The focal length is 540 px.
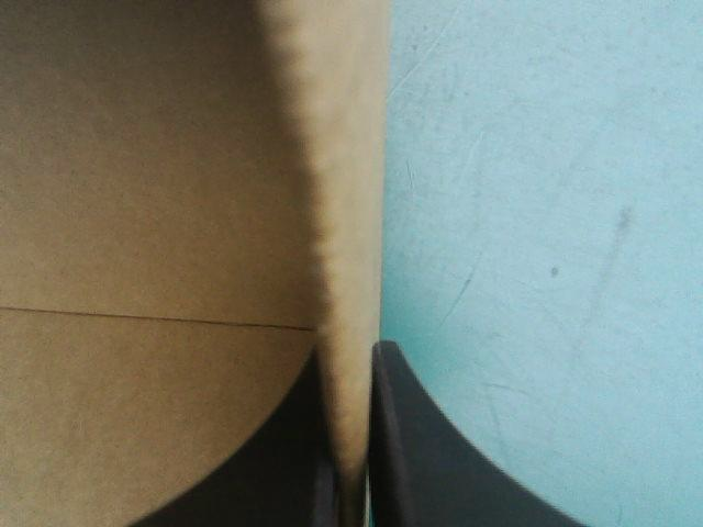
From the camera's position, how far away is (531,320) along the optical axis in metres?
0.236

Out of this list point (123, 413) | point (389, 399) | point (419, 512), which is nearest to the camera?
point (419, 512)

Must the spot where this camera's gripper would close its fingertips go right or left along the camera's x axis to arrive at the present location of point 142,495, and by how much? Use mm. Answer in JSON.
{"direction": "left", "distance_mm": 73}

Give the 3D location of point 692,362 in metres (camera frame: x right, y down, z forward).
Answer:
(0.145, 0.053, 0.231)

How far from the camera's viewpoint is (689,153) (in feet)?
0.781

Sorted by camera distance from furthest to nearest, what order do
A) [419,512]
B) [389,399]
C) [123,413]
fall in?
[123,413] → [389,399] → [419,512]

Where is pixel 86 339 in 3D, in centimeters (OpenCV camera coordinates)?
(-10.3, 4.0, 21.4)

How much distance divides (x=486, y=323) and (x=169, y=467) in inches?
5.41

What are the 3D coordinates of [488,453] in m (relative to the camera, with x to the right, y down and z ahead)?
(0.059, 0.092, 0.233)

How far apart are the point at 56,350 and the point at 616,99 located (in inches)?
10.07

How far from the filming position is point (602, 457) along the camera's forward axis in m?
0.230

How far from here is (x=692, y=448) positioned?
9.01 inches

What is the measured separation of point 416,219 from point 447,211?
14 mm

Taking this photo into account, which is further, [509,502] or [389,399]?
[389,399]

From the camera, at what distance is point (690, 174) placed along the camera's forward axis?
237mm

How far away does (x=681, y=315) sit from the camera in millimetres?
233

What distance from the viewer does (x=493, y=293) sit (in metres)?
0.237

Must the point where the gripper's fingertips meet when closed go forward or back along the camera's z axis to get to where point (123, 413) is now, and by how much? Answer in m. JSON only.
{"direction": "forward", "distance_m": 0.079}

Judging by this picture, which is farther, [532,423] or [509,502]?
[532,423]

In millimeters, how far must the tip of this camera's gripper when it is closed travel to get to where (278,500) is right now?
60

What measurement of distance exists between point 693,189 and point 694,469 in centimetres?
11.8

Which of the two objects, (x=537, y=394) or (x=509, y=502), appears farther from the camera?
(x=537, y=394)

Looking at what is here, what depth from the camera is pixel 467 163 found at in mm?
243

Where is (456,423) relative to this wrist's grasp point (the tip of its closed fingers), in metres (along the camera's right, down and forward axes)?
(0.044, 0.048, 0.112)

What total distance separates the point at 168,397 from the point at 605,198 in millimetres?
198

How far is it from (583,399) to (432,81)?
15.3cm

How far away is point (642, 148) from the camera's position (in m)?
0.239
